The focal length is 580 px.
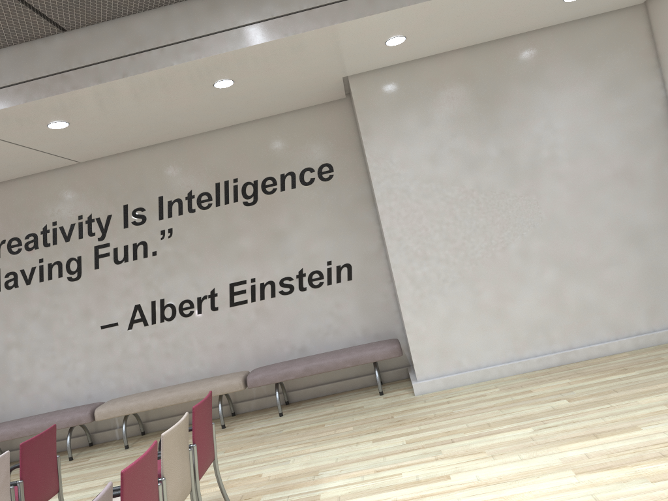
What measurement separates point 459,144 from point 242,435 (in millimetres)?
3877

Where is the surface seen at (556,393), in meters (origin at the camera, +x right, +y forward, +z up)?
(2.01, 5.22, -1.29)

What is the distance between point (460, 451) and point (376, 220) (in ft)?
11.0

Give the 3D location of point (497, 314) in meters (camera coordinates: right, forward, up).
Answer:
(1.75, 6.18, -0.67)

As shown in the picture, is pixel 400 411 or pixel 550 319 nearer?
pixel 400 411

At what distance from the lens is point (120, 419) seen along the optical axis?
7.33 meters

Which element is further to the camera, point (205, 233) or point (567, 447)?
point (205, 233)

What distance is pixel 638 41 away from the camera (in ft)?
19.9

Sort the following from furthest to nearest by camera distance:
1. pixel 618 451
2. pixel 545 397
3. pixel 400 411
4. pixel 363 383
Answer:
pixel 363 383
pixel 400 411
pixel 545 397
pixel 618 451

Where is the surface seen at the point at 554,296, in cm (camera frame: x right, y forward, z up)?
(234, 614, -48)

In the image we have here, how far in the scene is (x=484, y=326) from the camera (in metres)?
6.19

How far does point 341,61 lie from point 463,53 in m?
1.42

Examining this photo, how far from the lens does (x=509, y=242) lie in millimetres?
6166

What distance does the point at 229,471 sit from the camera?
202 inches

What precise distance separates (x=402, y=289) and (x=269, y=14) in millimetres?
3068

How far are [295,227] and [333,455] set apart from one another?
3.05m

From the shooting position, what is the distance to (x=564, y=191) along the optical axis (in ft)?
20.1

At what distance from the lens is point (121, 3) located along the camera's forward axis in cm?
462

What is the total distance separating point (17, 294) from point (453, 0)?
625 centimetres

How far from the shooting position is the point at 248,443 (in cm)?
582

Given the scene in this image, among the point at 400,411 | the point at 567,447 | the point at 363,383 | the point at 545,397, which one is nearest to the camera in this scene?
the point at 567,447

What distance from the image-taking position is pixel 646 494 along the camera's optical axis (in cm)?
319

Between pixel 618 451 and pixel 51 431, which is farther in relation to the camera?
pixel 51 431
